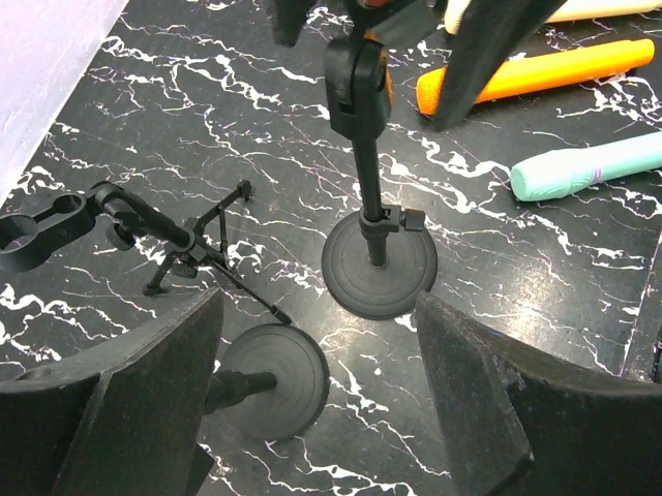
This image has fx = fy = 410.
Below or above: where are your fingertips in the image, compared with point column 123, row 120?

Below

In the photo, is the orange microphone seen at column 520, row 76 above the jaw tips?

Yes

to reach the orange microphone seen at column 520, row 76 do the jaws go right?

Yes

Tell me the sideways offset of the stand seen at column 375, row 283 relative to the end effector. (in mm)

right by 54

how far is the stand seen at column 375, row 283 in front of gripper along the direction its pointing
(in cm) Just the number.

15.4

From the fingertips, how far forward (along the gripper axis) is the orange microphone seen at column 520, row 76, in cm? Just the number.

31.6

